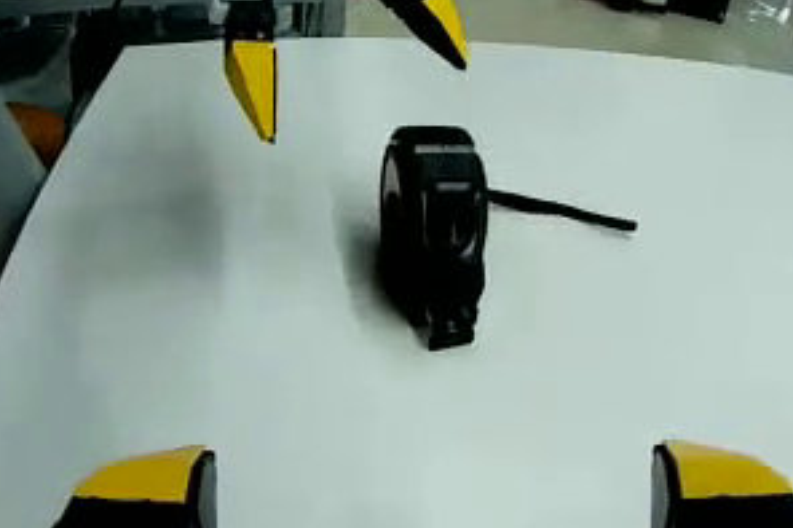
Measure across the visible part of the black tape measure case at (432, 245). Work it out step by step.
Physical size ≈ 11.3 cm
Edges: (429, 346), (436, 127)
Apparent size = √((436 − 429)² + (346 − 127)²) = 219 px
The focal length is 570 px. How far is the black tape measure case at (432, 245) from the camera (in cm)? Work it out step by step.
Depth = focal length × physical size ÷ apparent size = 570 × 11.3 ÷ 219 = 29.4 cm
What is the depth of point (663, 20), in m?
4.249
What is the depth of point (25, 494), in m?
0.162
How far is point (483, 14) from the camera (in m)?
3.511
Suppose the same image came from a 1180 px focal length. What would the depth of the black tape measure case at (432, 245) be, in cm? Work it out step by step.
Depth = focal length × physical size ÷ apparent size = 1180 × 11.3 ÷ 219 = 60.9 cm
